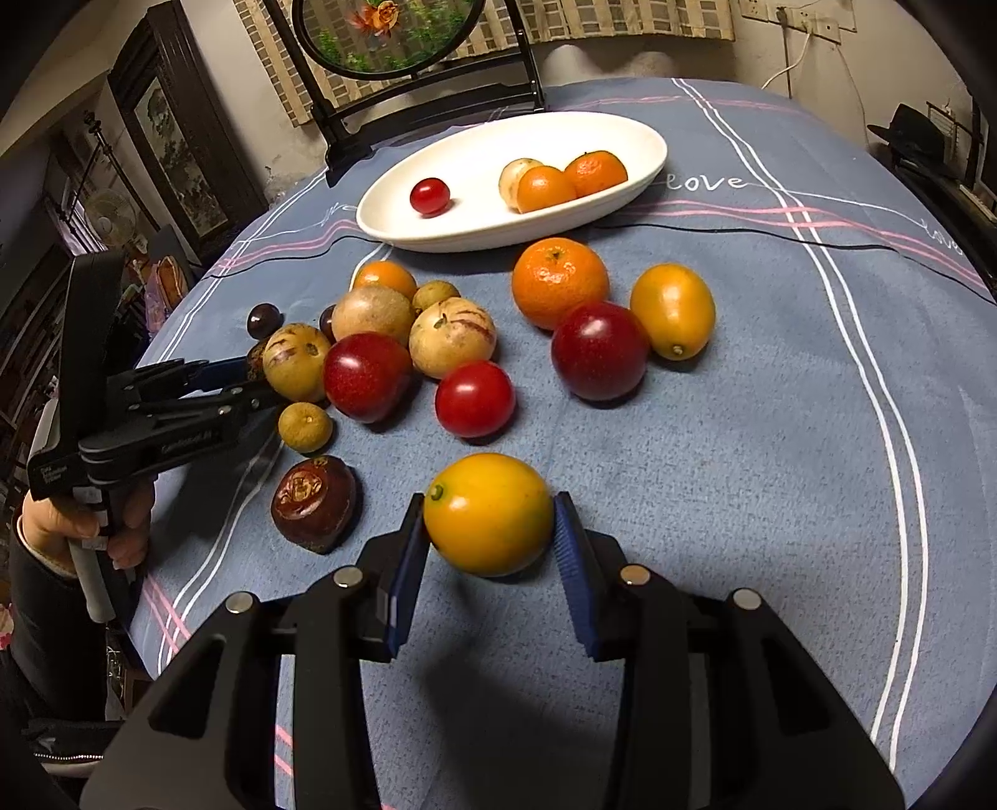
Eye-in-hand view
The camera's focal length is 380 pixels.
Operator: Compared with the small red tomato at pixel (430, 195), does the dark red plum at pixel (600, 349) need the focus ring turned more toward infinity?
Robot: no
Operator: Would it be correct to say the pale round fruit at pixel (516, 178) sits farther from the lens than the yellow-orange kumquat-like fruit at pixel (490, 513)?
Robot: yes
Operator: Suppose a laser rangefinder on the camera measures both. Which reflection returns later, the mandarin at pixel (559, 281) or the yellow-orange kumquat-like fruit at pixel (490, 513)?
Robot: the mandarin
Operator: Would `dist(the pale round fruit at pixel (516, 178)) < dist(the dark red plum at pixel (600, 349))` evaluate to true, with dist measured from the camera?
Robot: no
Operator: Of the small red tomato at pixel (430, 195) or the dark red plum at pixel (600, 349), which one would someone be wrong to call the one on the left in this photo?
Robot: the dark red plum
